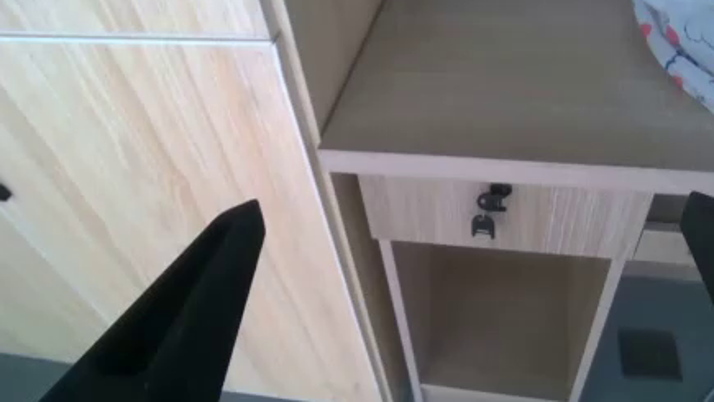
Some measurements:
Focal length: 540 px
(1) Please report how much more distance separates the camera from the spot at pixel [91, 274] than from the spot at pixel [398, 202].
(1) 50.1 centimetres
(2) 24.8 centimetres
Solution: 2
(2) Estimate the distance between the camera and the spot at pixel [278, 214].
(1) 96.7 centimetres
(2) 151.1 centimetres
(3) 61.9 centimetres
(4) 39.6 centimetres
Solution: 3
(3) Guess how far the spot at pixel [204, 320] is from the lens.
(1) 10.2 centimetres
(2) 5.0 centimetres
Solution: 1
